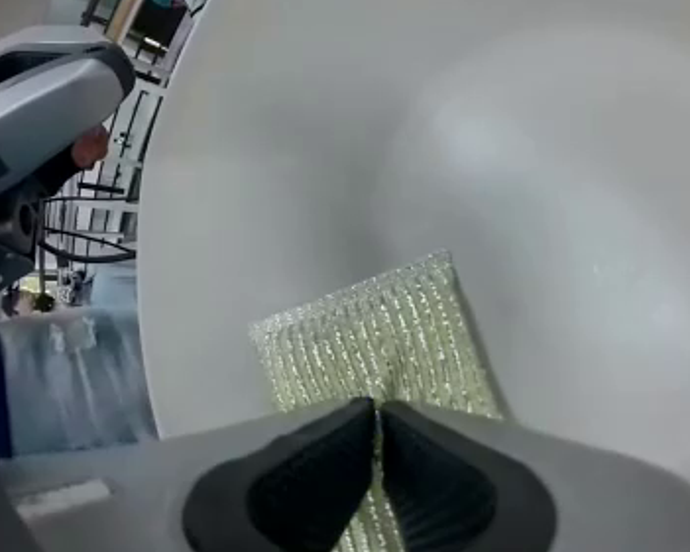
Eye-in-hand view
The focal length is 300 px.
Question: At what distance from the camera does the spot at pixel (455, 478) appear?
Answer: 0.066 metres

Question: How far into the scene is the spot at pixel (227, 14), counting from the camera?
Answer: 0.091 metres

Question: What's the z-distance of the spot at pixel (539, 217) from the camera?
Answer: 0.102 metres

